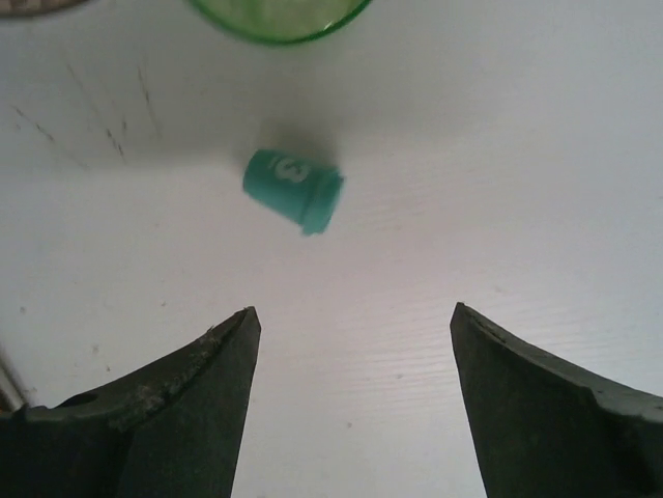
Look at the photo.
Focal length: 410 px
Judging by eye, point 287,28 is 186 mm from the camera.
Judging by eye, point 88,260 is 223 mm from the camera.
Judging by eye, point 486,45 is 185 mm from the camera.
Judging by eye, point 422,43 is 186 mm from the camera.
Judging by eye, point 120,339 is 238 mm from the camera.
Judging by eye, point 121,234 is 218 mm from the camera.
